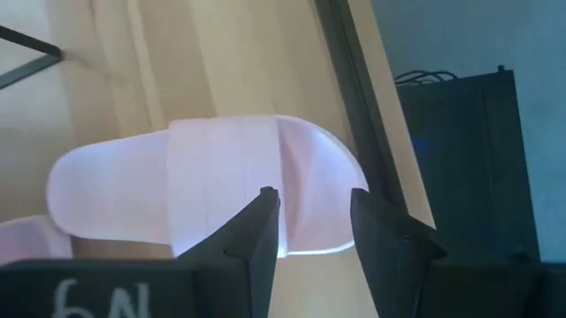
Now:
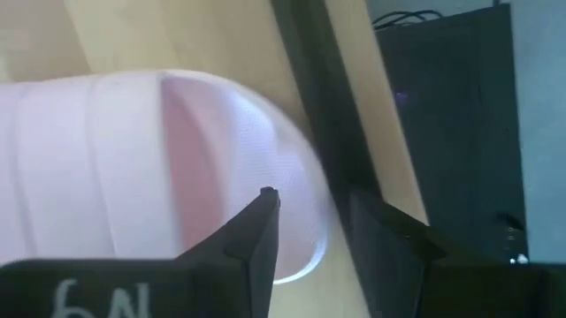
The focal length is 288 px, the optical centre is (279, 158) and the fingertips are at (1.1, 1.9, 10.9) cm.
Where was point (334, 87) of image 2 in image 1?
[375, 132]
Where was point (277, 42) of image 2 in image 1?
[338, 101]
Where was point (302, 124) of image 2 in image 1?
[355, 156]
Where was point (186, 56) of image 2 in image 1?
[279, 106]
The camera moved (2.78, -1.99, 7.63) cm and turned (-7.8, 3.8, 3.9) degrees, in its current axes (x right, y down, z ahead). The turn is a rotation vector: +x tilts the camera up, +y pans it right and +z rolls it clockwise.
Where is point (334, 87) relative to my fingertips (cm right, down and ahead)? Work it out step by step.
Match in image 1: (375, 132)
Lens distortion: small
Corrected for the turn = (375, 132) rotated by (7.8, -3.8, -3.9) degrees = (353, 87)
Parallax in x = 353 - 334 = 19 px
Pixels from centre = 353 - 279 = 74 px
Depth = (focal length * move right - pixels from centre * move ahead) / parallax = (288 * 2.78 - 74 * 7.63) / 19 = (800.64 - 564.62) / 19 = 236.02 / 19 = 12.4 cm
Right of the camera = (x - centre x) * depth / focal length = (334 - 279) * 12.4 / 288 = 2.4 cm
Down from the camera = (y - centre y) * depth / focal length = (87 - 158) * 12.4 / 288 = -3.1 cm
Offset = (right, down, depth) - fingertips = (2.4, -3.1, 12.4) - (1.1, 1.9, 10.9) = (1.3, -5.0, 1.5) cm
Would closing now pinch that exact spot? no
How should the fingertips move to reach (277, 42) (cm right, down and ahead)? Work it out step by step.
Match in image 1: (338, 101)
Lens distortion: small
Corrected for the turn = (338, 101) rotated by (7.8, -3.8, -3.9) degrees = (315, 56)
Parallax in x = 315 - 277 = 38 px
Pixels from centre = 315 - 279 = 36 px
Depth = (focal length * move right - pixels from centre * move ahead) / parallax = (288 * 2.78 - 36 * 7.63) / 38 = (800.64 - 274.68) / 38 = 525.96 / 38 = 13.8 cm
Right of the camera = (x - centre x) * depth / focal length = (277 - 279) * 13.8 / 288 = -0.1 cm
Down from the camera = (y - centre y) * depth / focal length = (42 - 158) * 13.8 / 288 = -5.6 cm
Offset = (right, down, depth) - fingertips = (-0.1, -5.6, 13.8) - (1.1, 1.9, 10.9) = (-1.2, -7.5, 2.9) cm
Would closing now pinch that exact spot? no
